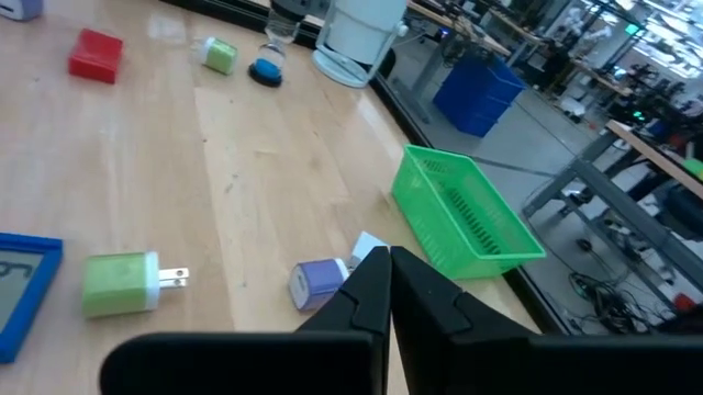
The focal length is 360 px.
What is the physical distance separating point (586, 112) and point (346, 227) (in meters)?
5.472

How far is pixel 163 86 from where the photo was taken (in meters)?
0.364

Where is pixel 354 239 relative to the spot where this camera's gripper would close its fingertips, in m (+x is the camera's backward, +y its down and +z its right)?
(-0.224, 0.019, -0.011)

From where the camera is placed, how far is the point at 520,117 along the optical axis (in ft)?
13.705

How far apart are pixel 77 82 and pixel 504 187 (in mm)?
2671

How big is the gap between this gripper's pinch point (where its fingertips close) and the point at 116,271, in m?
0.160

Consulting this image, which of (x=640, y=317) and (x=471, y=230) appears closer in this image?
(x=471, y=230)

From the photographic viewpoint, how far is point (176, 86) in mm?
374

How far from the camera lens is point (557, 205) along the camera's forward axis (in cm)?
279.7

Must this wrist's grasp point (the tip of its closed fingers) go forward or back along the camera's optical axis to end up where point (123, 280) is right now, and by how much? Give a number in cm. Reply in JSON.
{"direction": "forward", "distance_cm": 7.8}

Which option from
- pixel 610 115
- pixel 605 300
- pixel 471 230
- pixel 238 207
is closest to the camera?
pixel 238 207

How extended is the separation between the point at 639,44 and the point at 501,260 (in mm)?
5360

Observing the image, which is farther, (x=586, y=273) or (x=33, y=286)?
(x=586, y=273)

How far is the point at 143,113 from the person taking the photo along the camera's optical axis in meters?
0.322

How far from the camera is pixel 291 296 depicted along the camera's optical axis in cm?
26.0

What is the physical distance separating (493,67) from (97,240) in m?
3.073

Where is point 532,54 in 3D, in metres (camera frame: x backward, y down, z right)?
(-5.021, -2.064, 2.532)

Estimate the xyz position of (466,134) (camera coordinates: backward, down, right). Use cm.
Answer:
(-304.0, -55.5, 95.9)

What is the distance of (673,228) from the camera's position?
1996 millimetres

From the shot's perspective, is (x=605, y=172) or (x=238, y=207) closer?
(x=238, y=207)

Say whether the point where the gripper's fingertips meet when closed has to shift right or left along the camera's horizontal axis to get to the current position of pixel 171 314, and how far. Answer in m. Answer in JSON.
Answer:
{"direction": "left", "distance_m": 0.121}

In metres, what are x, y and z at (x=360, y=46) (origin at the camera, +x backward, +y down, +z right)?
(-0.547, -0.236, 0.010)

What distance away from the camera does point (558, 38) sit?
4.737 meters

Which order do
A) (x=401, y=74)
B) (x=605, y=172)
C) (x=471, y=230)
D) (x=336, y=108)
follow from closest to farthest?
1. (x=471, y=230)
2. (x=336, y=108)
3. (x=605, y=172)
4. (x=401, y=74)

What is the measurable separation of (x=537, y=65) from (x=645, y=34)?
1.204 meters

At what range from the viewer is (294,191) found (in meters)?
0.344

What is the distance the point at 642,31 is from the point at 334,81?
17.182ft
